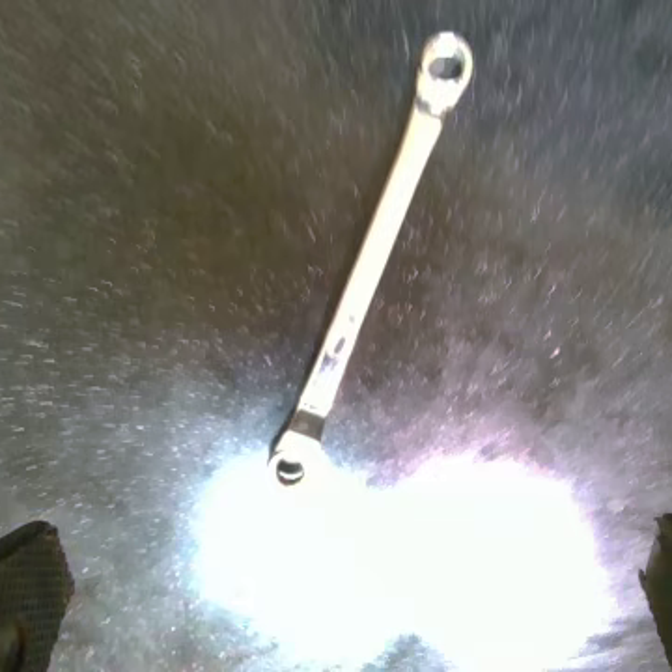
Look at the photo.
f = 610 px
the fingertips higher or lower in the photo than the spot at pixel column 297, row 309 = lower
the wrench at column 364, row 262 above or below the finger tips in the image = above
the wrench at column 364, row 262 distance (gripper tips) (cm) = 18
